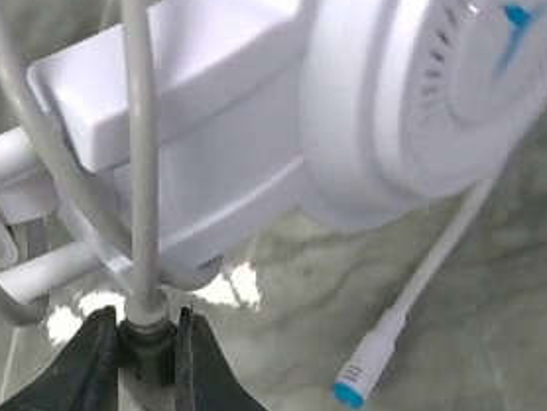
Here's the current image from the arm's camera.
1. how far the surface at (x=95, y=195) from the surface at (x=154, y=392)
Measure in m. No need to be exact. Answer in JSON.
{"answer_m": 0.05}
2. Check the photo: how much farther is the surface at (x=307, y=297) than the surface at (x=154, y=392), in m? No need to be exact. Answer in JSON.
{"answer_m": 0.09}
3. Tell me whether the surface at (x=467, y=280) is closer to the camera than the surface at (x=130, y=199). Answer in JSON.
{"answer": false}
